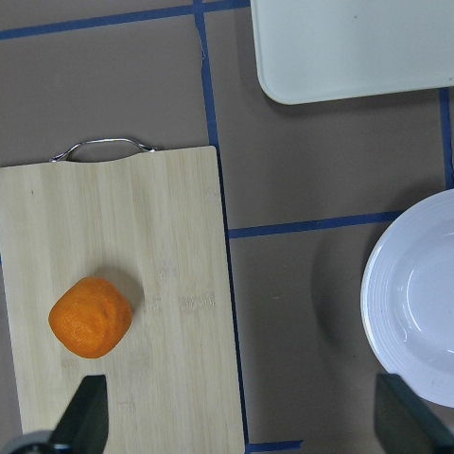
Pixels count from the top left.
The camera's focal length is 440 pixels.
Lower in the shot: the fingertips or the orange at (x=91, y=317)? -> The fingertips
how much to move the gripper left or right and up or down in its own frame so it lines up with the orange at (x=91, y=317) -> Left 0.117 m and down 0.052 m
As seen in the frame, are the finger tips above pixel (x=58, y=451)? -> Yes
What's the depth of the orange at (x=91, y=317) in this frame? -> Around 0.410 m
